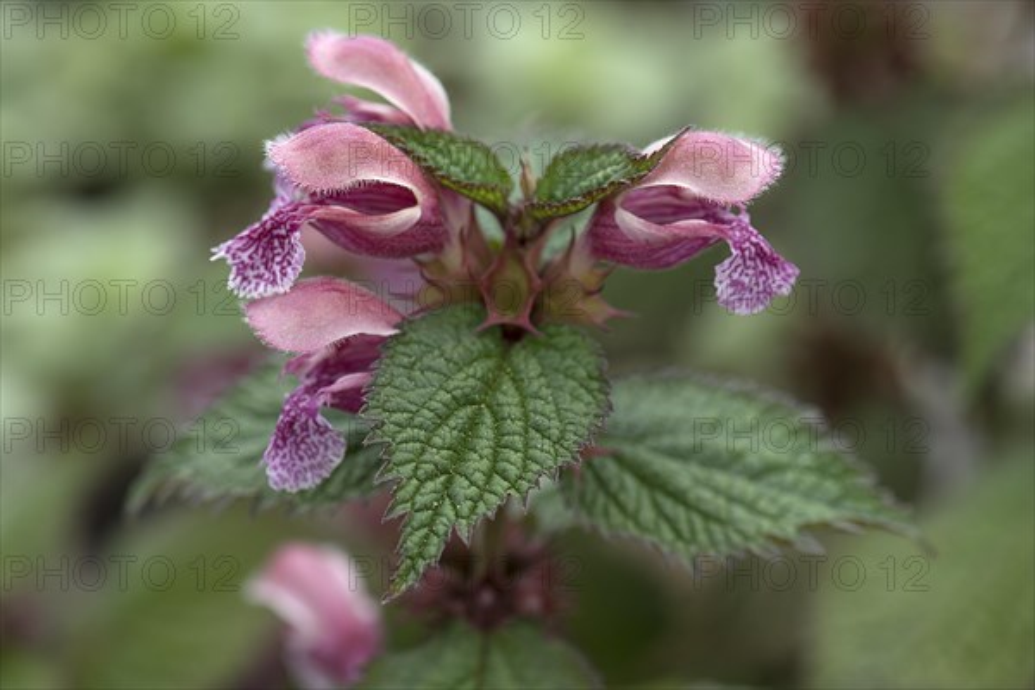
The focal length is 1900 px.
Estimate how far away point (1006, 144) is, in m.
0.34
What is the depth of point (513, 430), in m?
0.22
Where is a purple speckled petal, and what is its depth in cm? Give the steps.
Pixel: (685, 238)
Endpoints: (597, 211), (796, 278)
Apparent span = sqrt((796 - 597)**2 + (278 - 211)**2) = 210 px
True span ~ 2.6 cm
Distance = focal length * true span / apparent span = 1900 * 2.6 / 210 = 23.5 cm
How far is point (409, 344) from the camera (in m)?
0.23
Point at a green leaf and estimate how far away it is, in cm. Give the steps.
Pixel: (720, 471)
Endpoints: (585, 461), (903, 516)
Apparent span = sqrt((903 - 585)**2 + (516 - 461)**2) = 323 px
True span ~ 4.3 cm
Distance = focal length * true span / apparent span = 1900 * 4.3 / 323 = 25.3 cm
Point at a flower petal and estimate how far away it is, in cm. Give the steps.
Pixel: (363, 190)
Endpoints: (283, 138), (442, 245)
Apparent span = sqrt((442 - 283)**2 + (245 - 138)**2) = 192 px
True span ~ 2.3 cm
Distance = focal length * true span / apparent span = 1900 * 2.3 / 192 = 22.8 cm
